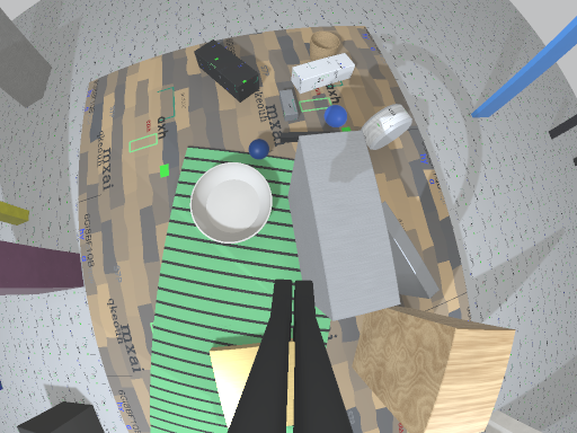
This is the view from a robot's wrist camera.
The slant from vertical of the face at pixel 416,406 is 0 deg.
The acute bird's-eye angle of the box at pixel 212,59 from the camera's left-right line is 46 deg.
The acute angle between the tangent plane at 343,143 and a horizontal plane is 0 deg.
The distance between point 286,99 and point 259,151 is 11.0 cm.
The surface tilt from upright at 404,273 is 0 deg.
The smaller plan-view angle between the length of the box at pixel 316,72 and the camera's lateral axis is 27 deg.
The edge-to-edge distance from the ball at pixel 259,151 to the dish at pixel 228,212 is 1.9 cm.
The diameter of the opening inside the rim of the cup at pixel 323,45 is 5.2 cm.
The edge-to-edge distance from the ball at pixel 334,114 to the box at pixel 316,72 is 5.6 cm.
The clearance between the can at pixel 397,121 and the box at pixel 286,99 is 10.4 cm.
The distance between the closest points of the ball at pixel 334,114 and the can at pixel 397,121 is 3.0 cm.
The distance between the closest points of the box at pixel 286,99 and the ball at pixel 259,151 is 5.7 cm.
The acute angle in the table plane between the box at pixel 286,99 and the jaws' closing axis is 76 deg.
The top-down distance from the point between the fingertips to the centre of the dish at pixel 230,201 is 12.5 cm.
